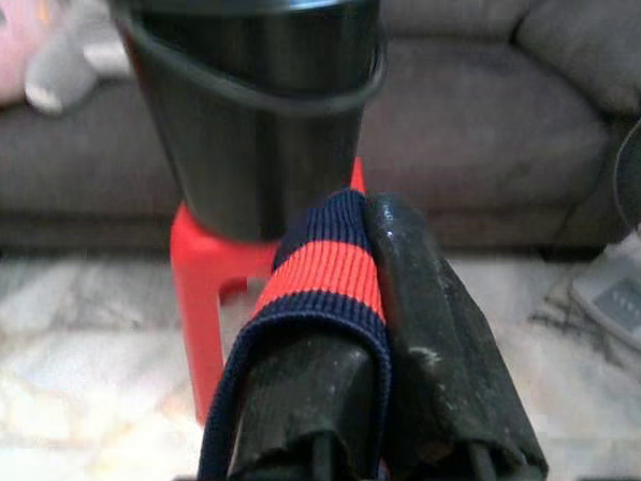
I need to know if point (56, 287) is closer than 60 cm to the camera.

No.

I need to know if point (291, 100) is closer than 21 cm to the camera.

No.

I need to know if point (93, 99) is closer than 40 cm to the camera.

No.

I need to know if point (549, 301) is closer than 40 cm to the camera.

No.

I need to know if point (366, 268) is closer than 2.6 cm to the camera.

No.

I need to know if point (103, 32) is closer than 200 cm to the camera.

Yes.

